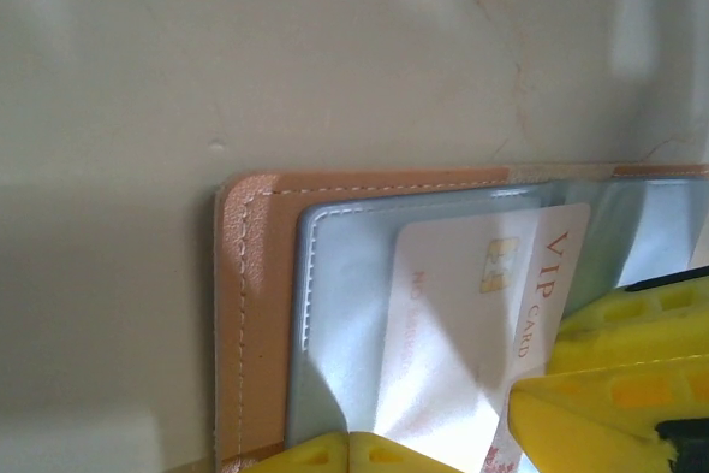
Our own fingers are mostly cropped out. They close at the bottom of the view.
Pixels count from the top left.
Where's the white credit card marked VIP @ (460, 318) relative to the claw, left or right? Right
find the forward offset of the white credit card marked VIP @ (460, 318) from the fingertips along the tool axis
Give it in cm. 1.8 cm
